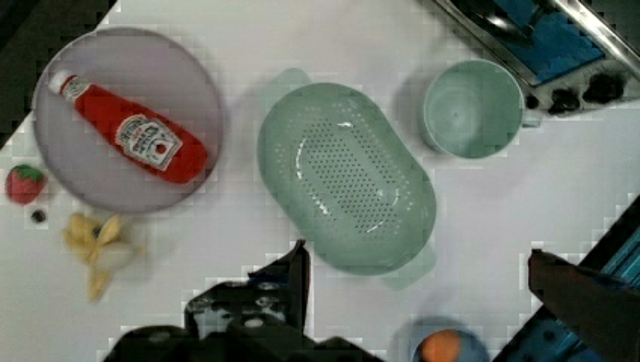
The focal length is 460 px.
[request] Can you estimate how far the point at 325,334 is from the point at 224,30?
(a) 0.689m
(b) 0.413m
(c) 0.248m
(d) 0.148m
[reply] b
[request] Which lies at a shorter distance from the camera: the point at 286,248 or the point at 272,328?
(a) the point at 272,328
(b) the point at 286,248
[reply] a
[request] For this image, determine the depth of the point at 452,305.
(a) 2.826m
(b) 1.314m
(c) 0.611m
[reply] c
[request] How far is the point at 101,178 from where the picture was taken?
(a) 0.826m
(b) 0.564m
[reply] b
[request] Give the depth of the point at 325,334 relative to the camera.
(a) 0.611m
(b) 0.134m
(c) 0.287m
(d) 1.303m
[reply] a
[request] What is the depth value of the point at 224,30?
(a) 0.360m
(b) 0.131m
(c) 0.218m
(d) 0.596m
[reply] d
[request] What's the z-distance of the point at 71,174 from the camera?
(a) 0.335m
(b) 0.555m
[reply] b
